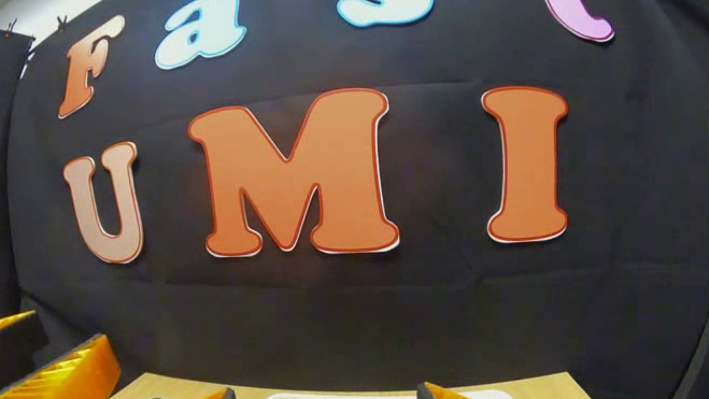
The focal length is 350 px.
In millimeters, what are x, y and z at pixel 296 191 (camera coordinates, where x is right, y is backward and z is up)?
(-99, -590, 16)

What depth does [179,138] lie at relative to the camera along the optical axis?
61.7 centimetres

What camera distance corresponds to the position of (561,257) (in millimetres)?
558

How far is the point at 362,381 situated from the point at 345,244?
0.349 meters

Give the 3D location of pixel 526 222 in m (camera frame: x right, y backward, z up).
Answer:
(0.304, -0.554, -0.034)

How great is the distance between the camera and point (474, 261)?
22.65 inches

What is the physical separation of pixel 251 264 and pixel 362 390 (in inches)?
15.69

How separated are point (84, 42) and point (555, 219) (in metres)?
1.234

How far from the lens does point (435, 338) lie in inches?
23.77

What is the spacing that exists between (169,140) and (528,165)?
676 mm

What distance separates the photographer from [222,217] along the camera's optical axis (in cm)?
61.3

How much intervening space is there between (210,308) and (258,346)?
14.1cm

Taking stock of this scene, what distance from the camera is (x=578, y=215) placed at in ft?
1.795

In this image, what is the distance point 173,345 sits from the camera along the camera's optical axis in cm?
66.8

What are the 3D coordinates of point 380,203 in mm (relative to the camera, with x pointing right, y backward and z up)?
(44, -578, -7)

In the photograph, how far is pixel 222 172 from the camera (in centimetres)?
60.3

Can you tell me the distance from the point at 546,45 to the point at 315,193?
1.833 feet

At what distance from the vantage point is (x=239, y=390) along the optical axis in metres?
0.651
